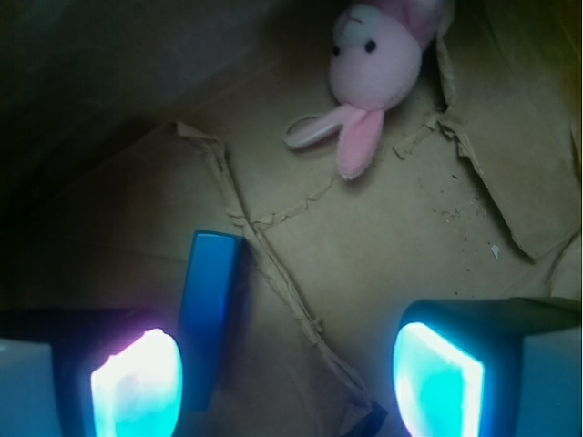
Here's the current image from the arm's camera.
(1) Which sits closer to the camera, the blue block @ 209,297 or the spot at pixel 323,70, in this frame?
Options: the blue block @ 209,297 | the spot at pixel 323,70
Solution: the blue block @ 209,297
(2) depth of the spot at pixel 298,366
Options: 13.7 centimetres | 3.6 centimetres | 7.1 centimetres
Solution: 13.7 centimetres
(3) Say the depth of the spot at pixel 412,126.
Options: 8.8 centimetres | 15.2 centimetres
Solution: 15.2 centimetres
(4) Judging from the image, how far is the blue block @ 209,297 from the spot at pixel 298,366?
Options: 11.7 centimetres | 5.8 centimetres | 8.3 centimetres
Solution: 5.8 centimetres
(5) Which of these two is further from the camera: the spot at pixel 190,56, the spot at pixel 397,139?
Options: the spot at pixel 190,56 | the spot at pixel 397,139
Solution: the spot at pixel 397,139
(6) is the camera less than 8 centimetres away from the spot at pixel 199,86
Options: No | Yes
Solution: No
(7) Depth of the spot at pixel 179,54 from the viewer?
Options: 27.4 centimetres | 12.6 centimetres
Solution: 12.6 centimetres
